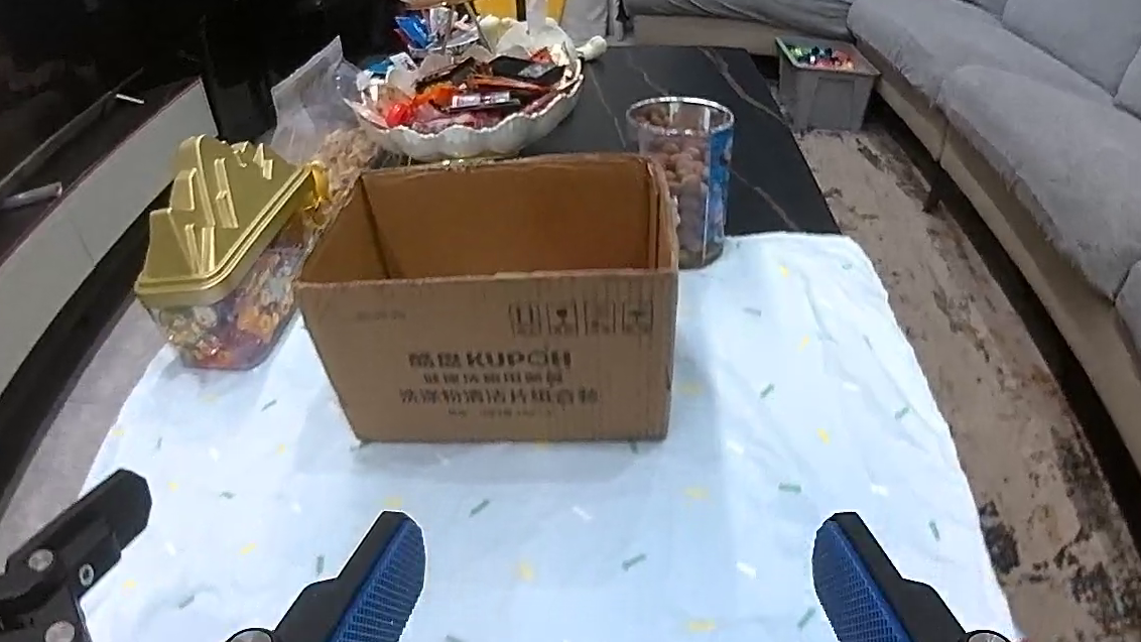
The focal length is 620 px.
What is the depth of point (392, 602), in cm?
10.3
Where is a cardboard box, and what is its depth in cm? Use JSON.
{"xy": [472, 302], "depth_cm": 34.7}
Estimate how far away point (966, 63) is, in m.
1.167
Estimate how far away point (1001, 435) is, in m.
0.917
